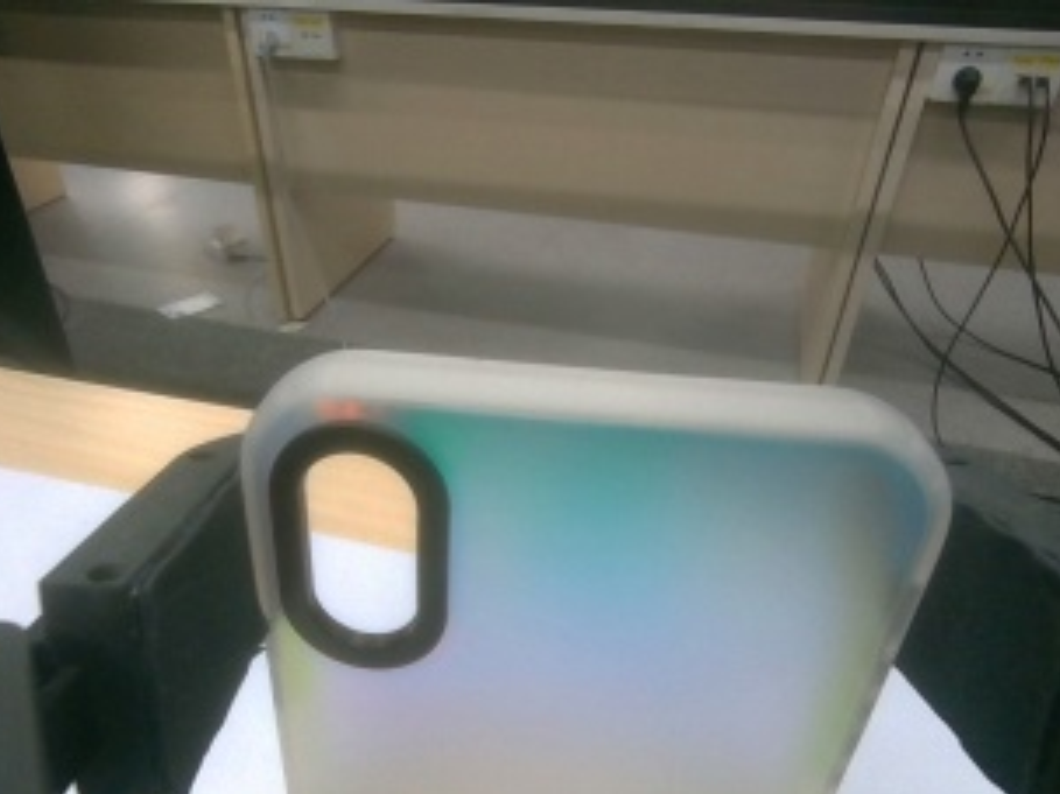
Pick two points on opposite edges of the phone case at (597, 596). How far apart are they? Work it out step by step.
Real size ≈ 6.8 cm
Edge pixels: (260, 596), (918, 596)
Apparent size = 918 - 260 = 658 px
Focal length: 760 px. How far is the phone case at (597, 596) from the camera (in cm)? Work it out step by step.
Depth = focal length * real size / apparent size = 760 * 6.8 / 658 = 7.9 cm
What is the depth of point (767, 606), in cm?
7.8
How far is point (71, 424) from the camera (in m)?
0.414
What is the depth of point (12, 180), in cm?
117.0
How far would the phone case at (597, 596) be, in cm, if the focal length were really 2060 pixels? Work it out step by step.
Depth = focal length * real size / apparent size = 2060 * 6.8 / 658 = 21.3 cm
